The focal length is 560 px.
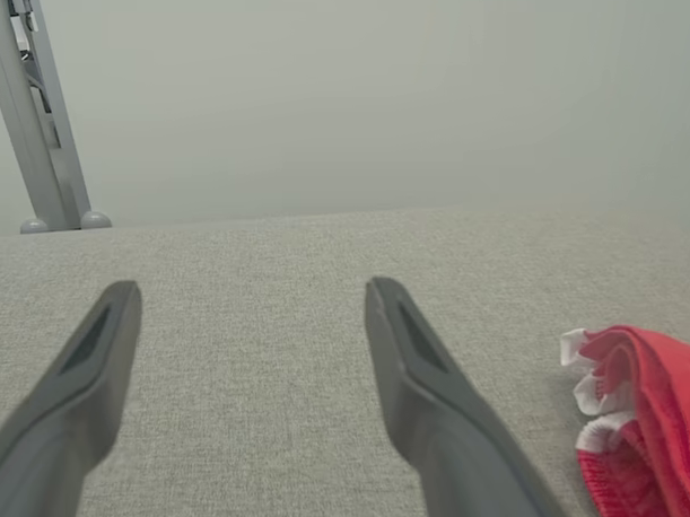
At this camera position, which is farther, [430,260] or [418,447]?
[430,260]

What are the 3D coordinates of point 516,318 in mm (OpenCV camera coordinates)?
(89, 32, 318)

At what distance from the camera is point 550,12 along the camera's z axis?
0.640m

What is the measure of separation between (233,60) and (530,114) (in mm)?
356

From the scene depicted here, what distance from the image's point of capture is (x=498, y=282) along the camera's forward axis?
349 millimetres

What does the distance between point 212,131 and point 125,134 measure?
0.107 meters

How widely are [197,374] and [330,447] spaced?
0.242 ft

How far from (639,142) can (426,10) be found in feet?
1.054

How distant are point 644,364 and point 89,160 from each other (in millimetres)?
635

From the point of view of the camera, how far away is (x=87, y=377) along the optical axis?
2.95 inches

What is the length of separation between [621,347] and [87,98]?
603 millimetres

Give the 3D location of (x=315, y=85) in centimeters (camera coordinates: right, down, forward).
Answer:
(-3.6, -20.1, 64.4)

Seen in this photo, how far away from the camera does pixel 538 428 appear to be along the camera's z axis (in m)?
0.252

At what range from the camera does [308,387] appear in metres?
0.260

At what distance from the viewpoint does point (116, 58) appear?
59.4 cm

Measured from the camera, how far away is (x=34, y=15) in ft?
1.819

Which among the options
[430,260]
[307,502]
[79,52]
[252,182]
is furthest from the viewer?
[252,182]

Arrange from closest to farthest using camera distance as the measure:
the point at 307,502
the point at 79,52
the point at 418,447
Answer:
the point at 418,447, the point at 307,502, the point at 79,52

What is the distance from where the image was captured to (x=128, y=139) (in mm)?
647

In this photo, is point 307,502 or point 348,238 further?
point 348,238

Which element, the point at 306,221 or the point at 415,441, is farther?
the point at 306,221

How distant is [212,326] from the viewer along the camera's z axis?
0.961ft

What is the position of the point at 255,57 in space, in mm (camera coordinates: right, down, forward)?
(-101, -228, 616)
